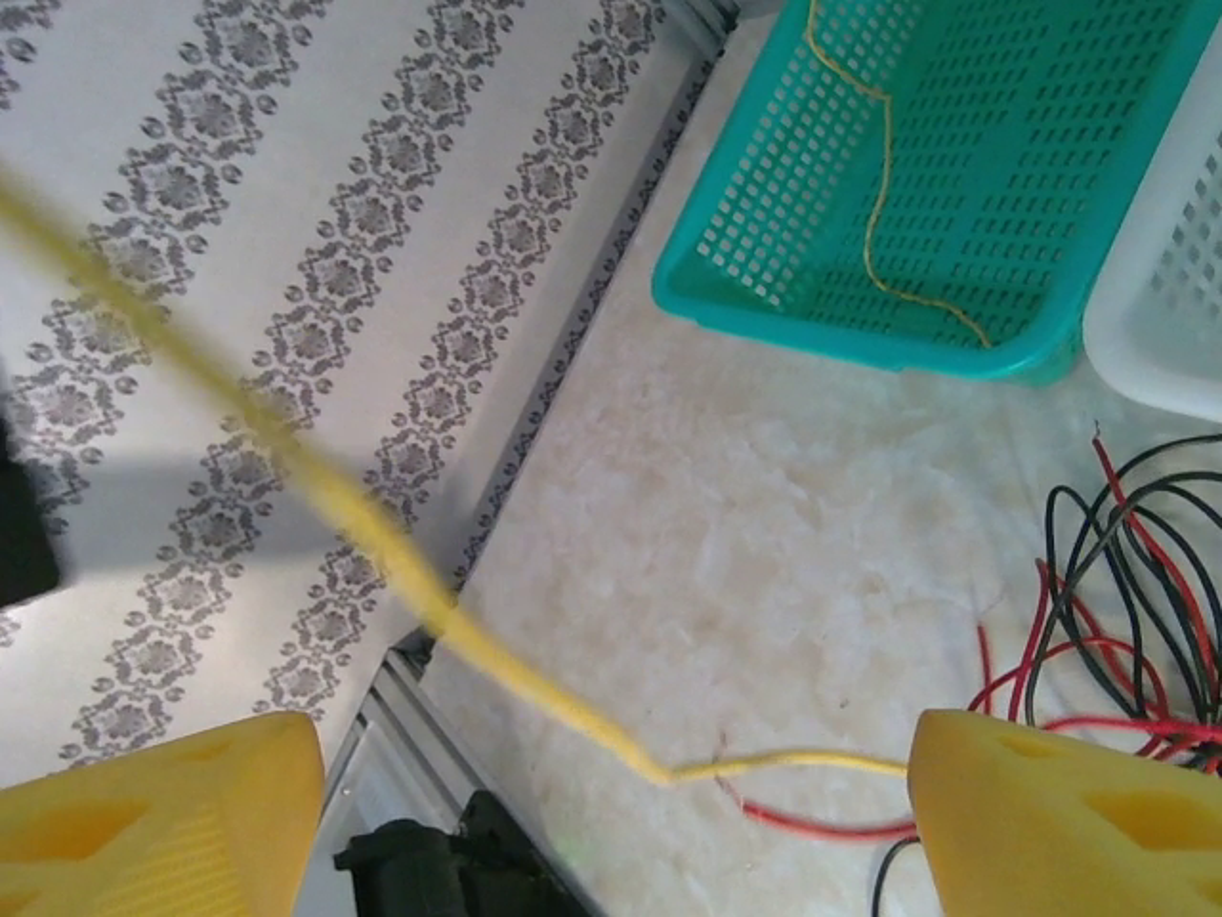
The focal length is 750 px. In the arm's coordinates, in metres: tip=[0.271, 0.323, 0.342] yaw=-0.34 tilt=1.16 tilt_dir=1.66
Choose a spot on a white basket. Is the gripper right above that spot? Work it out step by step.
White basket: pixel (1152, 323)
Where the gripper would land: (1173, 852)
Gap right in the picture ≈ 0.069 m, ignoring height (the point only appears left of the landing spot because of the viewpoint)
Gap up in the picture ≈ 0.179 m
Picture right, in the arm's axes = (cos(yaw), sin(yaw)) = (cos(-0.34), sin(-0.34)) = (0.943, -0.333)
Picture up, in the arm's axes = (-sin(yaw), cos(yaw)) = (0.333, 0.943)
Move = gap right × picture right + gap up × picture up = 0.069 × (0.943, -0.333) + 0.179 × (0.333, 0.943) = (0.125, 0.146) m
New position = tip + move = (0.271, 0.323) + (0.125, 0.146) = (0.396, 0.469) m
Length of the move = √(0.125² + 0.146²) = 0.192 m
Lined up (within 0.02 m)? 0.192 ≥ 0.02, so no
